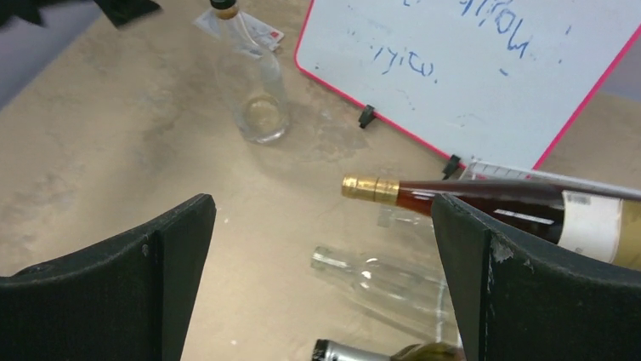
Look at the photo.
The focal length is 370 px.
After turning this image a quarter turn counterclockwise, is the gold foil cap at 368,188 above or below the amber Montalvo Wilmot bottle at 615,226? Below.
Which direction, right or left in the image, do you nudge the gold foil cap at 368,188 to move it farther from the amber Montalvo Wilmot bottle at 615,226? Left.
